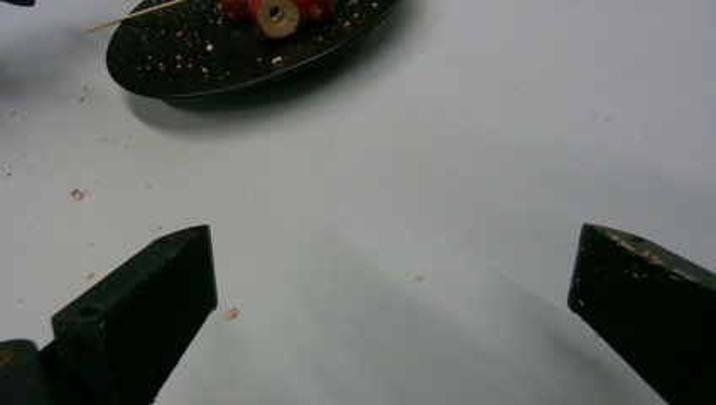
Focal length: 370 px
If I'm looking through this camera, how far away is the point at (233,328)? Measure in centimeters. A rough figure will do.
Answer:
13 centimeters.
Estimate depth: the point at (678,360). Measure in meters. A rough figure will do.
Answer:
0.06 meters.
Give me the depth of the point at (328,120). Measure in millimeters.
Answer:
186 millimeters.
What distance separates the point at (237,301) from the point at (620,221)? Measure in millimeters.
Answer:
138 millimeters.
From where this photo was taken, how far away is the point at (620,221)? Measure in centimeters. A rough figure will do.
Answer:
12 centimeters.
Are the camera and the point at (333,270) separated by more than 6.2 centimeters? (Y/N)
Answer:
Y.
